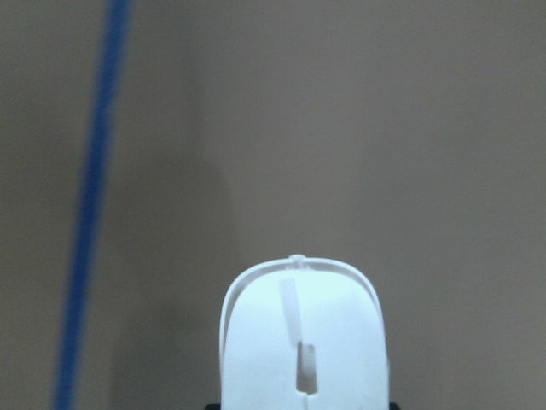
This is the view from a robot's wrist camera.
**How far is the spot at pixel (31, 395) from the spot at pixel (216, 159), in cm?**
16.2 centimetres.

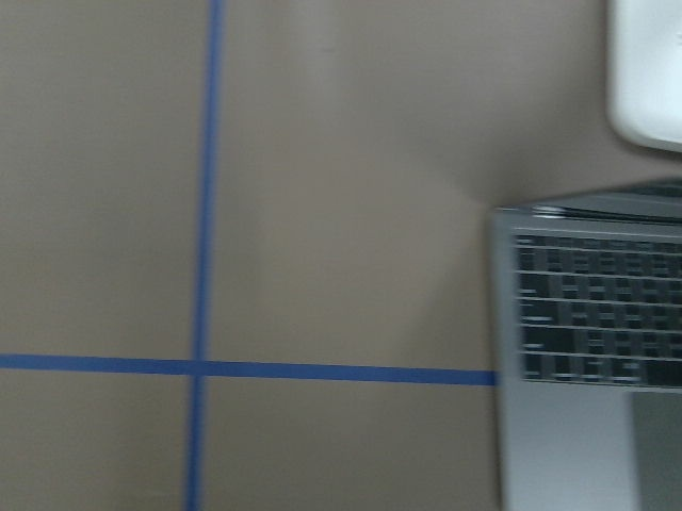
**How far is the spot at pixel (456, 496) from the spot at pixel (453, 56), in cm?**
31.4 centimetres.

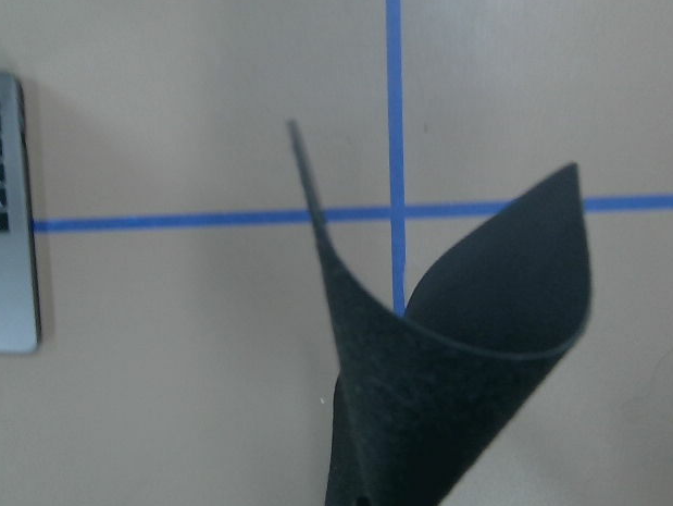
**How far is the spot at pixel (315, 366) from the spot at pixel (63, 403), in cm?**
20.9 centimetres.

